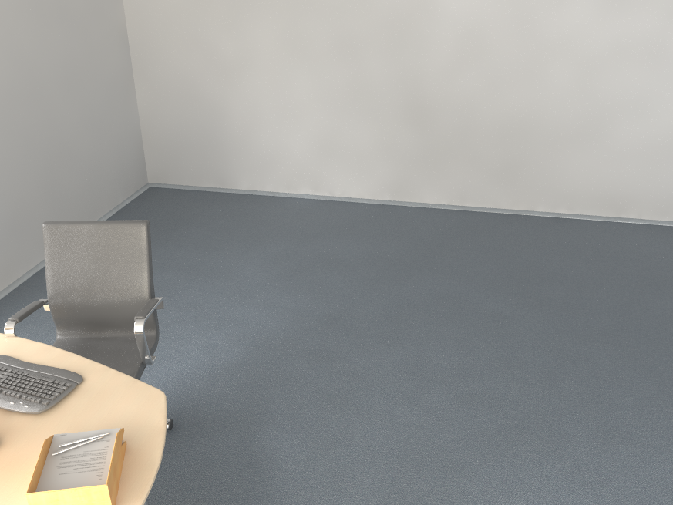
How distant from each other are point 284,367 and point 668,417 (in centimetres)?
206

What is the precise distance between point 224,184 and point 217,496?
389 cm

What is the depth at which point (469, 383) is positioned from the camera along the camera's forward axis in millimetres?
3760

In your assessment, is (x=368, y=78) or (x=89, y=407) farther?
(x=368, y=78)

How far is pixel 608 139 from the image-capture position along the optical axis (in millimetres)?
5537

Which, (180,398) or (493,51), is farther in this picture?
(493,51)

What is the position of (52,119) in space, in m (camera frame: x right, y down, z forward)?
(-2.10, -0.98, 5.11)

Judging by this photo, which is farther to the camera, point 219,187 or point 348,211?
point 219,187

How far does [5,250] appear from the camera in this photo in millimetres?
4702

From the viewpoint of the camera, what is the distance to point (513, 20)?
5.32m

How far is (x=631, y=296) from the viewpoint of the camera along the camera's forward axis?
4.63 metres

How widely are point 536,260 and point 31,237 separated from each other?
147 inches

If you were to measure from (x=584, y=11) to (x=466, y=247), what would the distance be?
1977mm

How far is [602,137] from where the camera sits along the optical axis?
5541 mm

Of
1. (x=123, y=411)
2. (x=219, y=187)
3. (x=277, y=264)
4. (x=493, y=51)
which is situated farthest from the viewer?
(x=219, y=187)

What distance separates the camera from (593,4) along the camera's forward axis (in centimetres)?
515

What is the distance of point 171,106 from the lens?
20.5 feet

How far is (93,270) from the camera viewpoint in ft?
10.4

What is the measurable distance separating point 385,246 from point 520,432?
226cm

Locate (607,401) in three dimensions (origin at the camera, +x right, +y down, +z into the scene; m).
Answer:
(1.44, 0.79, 3.61)

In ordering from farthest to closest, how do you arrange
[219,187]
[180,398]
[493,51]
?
1. [219,187]
2. [493,51]
3. [180,398]

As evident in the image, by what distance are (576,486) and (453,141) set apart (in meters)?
3.41

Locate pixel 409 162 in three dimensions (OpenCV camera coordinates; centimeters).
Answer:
(64, -79, 598)
